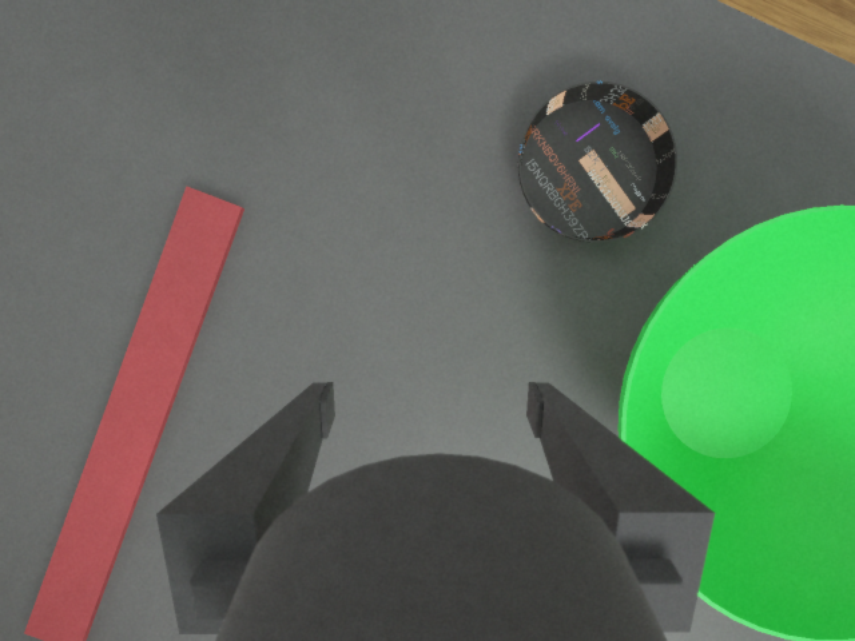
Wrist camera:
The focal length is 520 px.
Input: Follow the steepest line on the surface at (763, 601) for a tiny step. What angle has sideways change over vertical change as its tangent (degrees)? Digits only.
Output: 25
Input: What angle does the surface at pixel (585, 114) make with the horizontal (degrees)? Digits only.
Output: 0
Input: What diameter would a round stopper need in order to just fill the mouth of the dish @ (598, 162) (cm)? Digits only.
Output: 8
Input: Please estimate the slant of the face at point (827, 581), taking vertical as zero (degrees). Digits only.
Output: 30
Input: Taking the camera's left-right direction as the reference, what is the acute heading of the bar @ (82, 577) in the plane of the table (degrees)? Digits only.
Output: 69
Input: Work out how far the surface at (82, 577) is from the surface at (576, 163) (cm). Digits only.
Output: 35
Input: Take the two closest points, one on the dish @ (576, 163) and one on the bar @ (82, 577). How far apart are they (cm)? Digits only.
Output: 15
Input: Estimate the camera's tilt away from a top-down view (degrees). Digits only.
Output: 2
